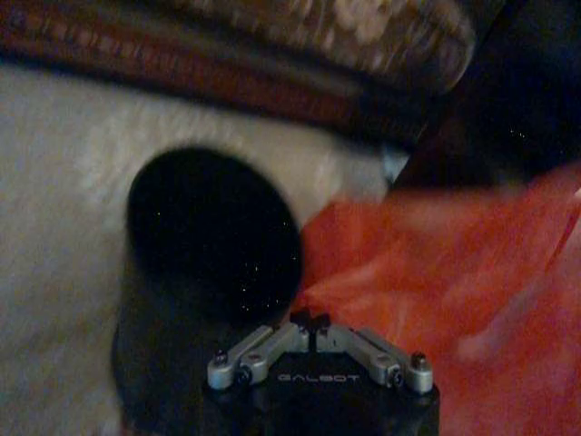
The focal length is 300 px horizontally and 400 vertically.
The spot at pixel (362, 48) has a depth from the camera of 80.4 cm.
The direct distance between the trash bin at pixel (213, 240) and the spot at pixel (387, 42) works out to 65.0 cm.
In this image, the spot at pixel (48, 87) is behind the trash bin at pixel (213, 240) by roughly 16.3 cm.
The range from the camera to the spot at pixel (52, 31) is 59.9 cm.
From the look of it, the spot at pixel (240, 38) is 76.3 cm from the camera.
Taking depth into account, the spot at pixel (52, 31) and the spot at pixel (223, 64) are 35.7 cm apart.
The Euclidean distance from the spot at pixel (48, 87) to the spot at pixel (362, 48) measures 77.5 cm.
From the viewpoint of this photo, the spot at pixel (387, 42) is 83.1 cm away.
